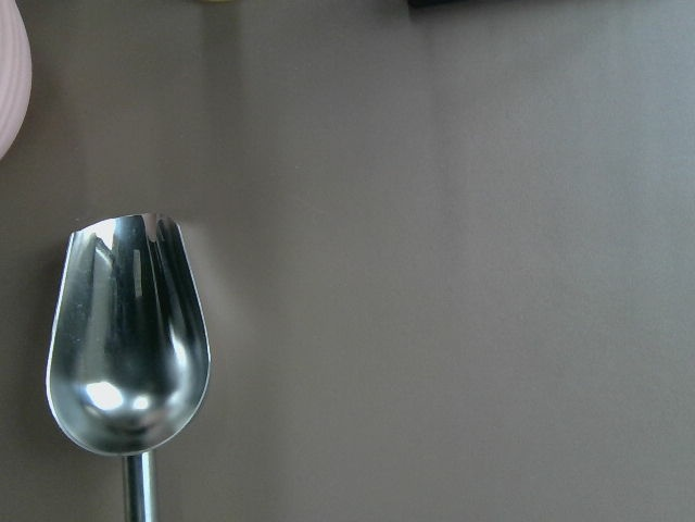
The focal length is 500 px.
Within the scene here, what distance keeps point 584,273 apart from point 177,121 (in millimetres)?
293

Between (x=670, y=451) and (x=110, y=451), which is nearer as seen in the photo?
(x=110, y=451)

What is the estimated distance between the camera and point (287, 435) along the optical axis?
0.336 metres

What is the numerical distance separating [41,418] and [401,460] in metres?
0.243

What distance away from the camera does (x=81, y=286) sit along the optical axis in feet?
1.017

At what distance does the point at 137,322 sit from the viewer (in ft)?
1.021

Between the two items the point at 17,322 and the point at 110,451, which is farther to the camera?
the point at 17,322

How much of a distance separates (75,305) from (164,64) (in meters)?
0.168

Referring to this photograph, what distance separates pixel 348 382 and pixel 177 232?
0.484 feet

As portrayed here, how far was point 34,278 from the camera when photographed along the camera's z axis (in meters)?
0.337

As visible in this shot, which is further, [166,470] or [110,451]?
[166,470]

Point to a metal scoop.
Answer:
[128,337]

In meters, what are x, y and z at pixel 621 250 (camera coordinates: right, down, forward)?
(0.184, -0.006, 0.339)

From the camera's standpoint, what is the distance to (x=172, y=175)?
13.30 inches

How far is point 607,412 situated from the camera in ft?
1.106

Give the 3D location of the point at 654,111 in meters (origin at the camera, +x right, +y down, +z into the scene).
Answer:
(0.207, -0.100, 0.340)

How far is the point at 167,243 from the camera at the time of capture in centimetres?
31.8

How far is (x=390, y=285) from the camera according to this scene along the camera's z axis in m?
0.338
